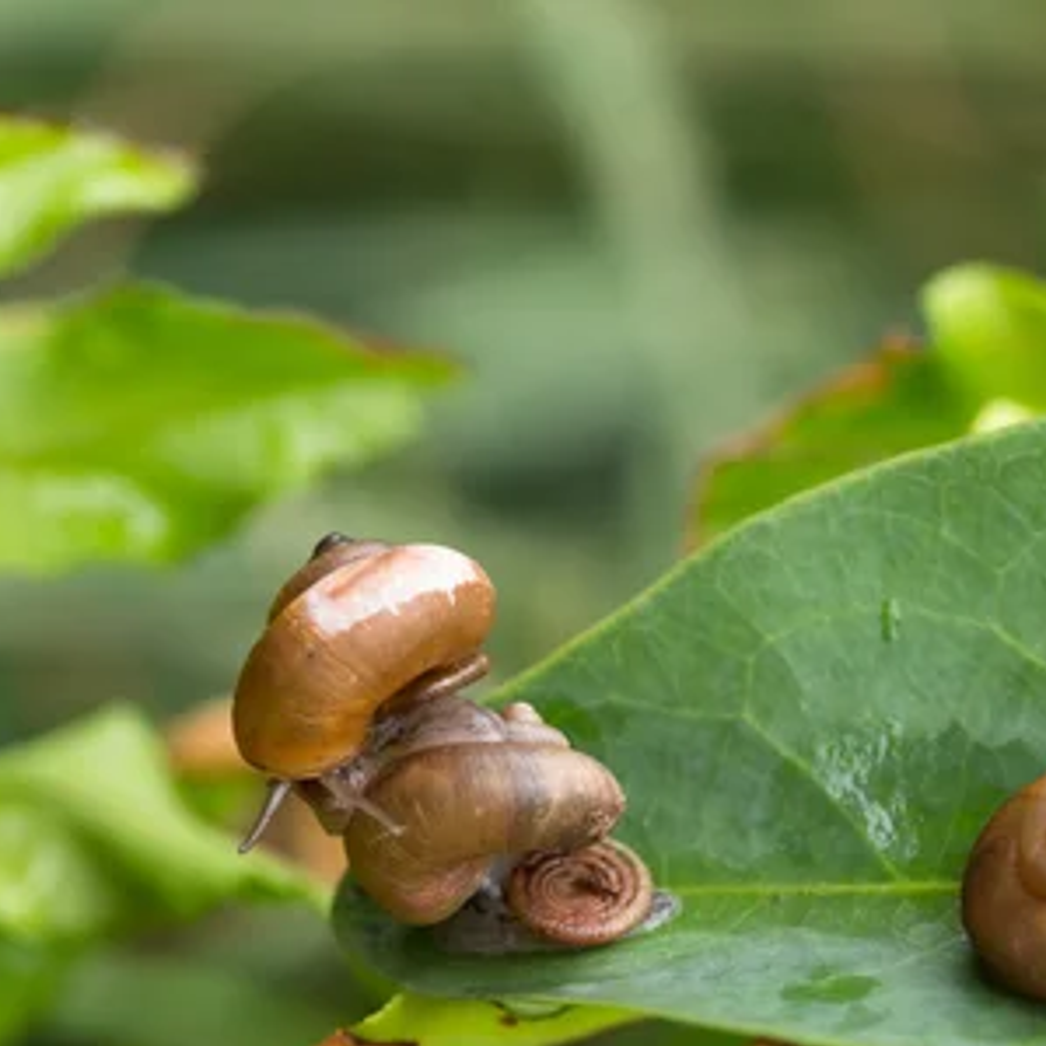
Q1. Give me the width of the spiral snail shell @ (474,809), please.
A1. That'd be about 1.3 centimetres.

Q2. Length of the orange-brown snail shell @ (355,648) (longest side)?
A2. My estimate is 1.5 centimetres.

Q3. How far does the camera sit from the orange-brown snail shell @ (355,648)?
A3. That's 18.7 centimetres.

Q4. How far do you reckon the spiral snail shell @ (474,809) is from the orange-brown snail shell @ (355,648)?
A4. It comes to 1.1 centimetres.

